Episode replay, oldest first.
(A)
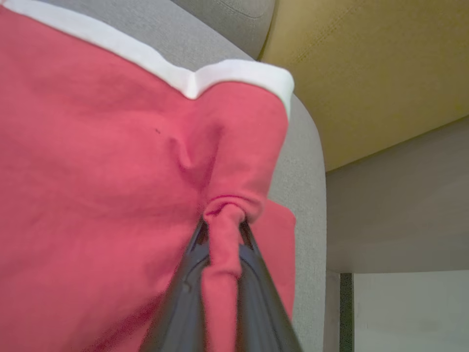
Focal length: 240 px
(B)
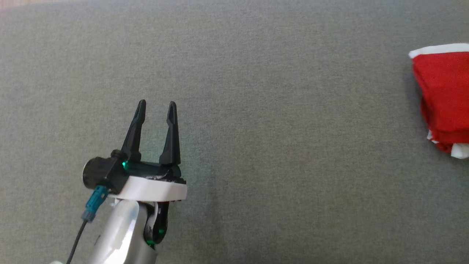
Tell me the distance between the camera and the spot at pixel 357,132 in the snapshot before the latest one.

~47.2 cm

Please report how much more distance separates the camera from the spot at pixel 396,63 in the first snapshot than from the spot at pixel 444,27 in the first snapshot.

~4.7 cm

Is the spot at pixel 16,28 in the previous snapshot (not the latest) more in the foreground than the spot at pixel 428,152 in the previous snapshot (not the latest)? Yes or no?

Yes

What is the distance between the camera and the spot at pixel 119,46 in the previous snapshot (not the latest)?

~17.1 cm

